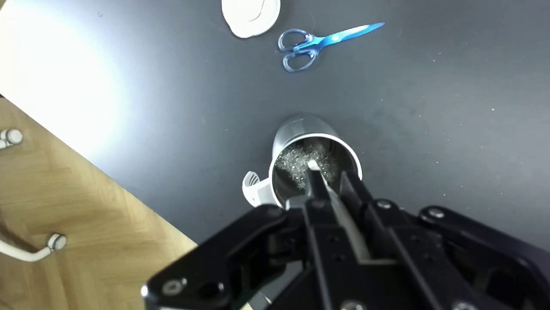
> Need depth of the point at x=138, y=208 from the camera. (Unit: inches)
About 53.1 in from the camera.
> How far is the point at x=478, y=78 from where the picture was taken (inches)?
The camera is 19.1 in from the point at x=478, y=78.
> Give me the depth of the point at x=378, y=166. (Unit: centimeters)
51.8 cm, roughly.
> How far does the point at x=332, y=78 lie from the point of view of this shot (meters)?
It's about 0.495 m away.
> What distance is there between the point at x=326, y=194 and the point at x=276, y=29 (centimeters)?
About 40.6 cm.
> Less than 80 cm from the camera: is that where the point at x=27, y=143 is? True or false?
false
